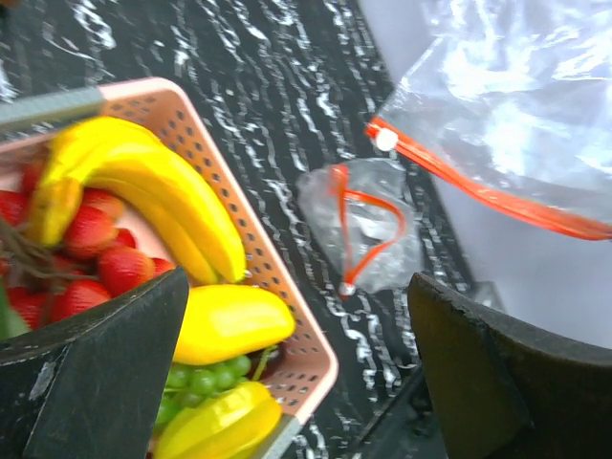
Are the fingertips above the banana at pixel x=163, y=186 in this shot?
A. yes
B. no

B. no

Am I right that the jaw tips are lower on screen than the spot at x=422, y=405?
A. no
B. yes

A. no

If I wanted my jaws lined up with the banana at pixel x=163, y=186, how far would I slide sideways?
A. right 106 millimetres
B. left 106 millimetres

B. left 106 millimetres

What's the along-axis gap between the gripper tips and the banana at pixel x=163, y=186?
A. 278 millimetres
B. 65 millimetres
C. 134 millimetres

C. 134 millimetres

